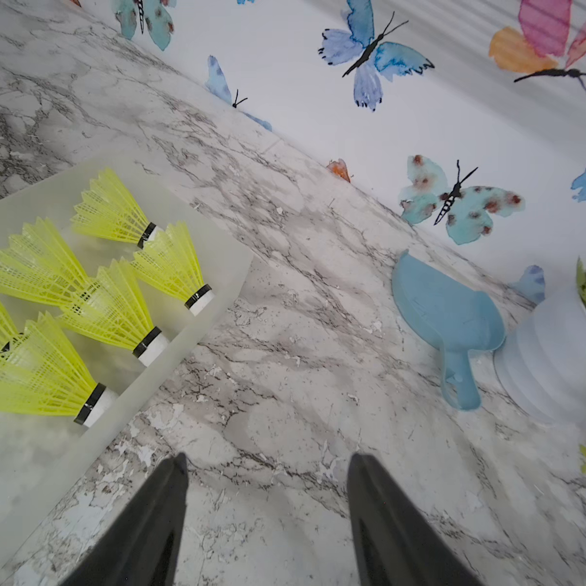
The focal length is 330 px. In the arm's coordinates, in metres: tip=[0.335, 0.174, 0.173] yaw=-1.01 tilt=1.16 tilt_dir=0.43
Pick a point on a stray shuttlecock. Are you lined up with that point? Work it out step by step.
Stray shuttlecock: pixel (40, 273)
Where the gripper would land if lowered straight down: (190, 531)
Error right in the picture ≈ -0.126 m
Error up in the picture ≈ 0.128 m
Picture right, in the arm's axes = (cos(yaw), sin(yaw)) = (cos(-1.01), sin(-1.01)) = (0.532, -0.847)
Picture up, in the arm's axes = (-sin(yaw), cos(yaw)) = (0.847, 0.532)
Move = error right × picture right + error up × picture up = -0.126 × (0.532, -0.847) + 0.128 × (0.847, 0.532) = (0.041, 0.175) m
Goal = tip + move = (0.335, 0.174) + (0.041, 0.175) = (0.376, 0.349) m
Distance to move = √(0.041² + 0.175²) = 0.180 m
Lined up (within 0.02 m)? 0.180 ≥ 0.02, so no
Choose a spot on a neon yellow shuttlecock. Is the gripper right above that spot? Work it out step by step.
Neon yellow shuttlecock: pixel (112, 218)
Where the gripper would land if lowered straight down: (190, 531)
Error right in the picture ≈ -0.100 m
Error up in the picture ≈ 0.200 m
Picture right, in the arm's axes = (cos(yaw), sin(yaw)) = (cos(-1.01), sin(-1.01)) = (0.532, -0.847)
Picture up, in the arm's axes = (-sin(yaw), cos(yaw)) = (0.847, 0.532)
Move = error right × picture right + error up × picture up = -0.100 × (0.532, -0.847) + 0.200 × (0.847, 0.532) = (0.116, 0.191) m
Goal = tip + move = (0.335, 0.174) + (0.116, 0.191) = (0.451, 0.365) m
Distance to move = √(0.116² + 0.191²) = 0.223 m
Lined up (within 0.02 m)? 0.223 ≥ 0.02, so no
